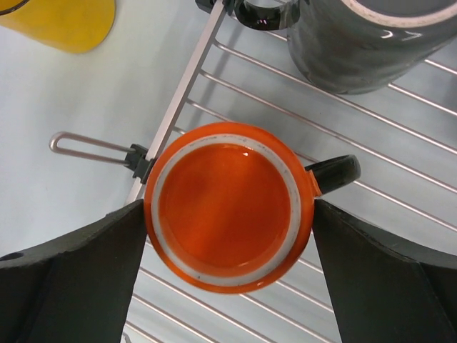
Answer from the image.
How wide should I open the fingers to get around the orange cup at (228, 207) (m)? Just the number.
Answer:
0.08
Estimate the distance between the camera and the orange cup at (228, 207). Use m. Just the number.
Answer:
0.13
